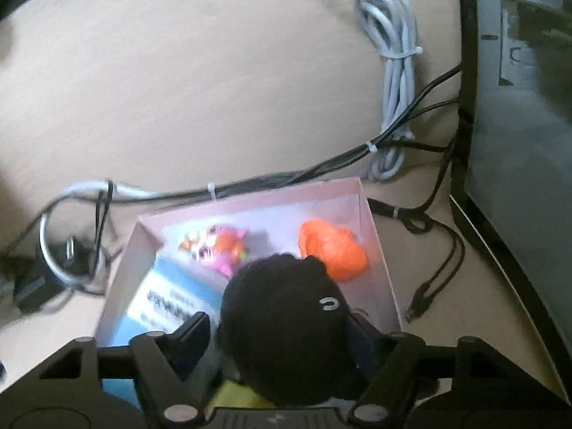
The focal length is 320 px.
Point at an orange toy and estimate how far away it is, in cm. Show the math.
Location: (332, 251)
Edge pixels: (301, 223), (363, 272)
Apparent size = sqrt((363 - 301)**2 + (272 - 223)**2) = 79 px
Physical size ~ 6.0 cm
Distance = focal length * physical size / apparent size = 320 * 6.0 / 79 = 24.3 cm
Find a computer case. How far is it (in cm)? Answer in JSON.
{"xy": [540, 123], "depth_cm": 13.0}
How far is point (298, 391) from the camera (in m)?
0.117
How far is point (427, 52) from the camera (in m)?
0.218
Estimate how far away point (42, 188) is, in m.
0.291
